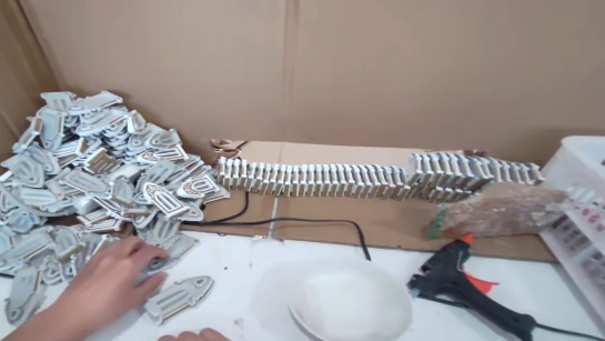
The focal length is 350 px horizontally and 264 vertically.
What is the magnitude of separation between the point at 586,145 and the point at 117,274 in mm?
572

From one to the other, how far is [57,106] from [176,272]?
335 mm

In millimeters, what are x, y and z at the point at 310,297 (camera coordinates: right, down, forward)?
(5, 168, 363)

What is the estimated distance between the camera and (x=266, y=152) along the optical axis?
0.669 m

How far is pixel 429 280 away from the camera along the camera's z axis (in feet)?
1.375

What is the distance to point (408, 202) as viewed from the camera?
557mm

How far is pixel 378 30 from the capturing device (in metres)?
0.416

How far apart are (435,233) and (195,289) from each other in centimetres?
30.6

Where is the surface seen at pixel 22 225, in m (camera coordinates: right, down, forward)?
(-0.377, 0.100, 0.418)

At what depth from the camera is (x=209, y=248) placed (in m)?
0.447

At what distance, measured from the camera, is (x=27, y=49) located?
41.4 centimetres

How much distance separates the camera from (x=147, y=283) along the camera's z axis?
1.204ft

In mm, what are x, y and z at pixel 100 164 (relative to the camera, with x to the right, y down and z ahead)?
(-283, -12, 448)

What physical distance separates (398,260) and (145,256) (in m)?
0.298

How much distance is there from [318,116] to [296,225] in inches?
8.23

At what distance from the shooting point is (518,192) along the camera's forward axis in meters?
0.441

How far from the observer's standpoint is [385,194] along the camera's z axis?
0.554m
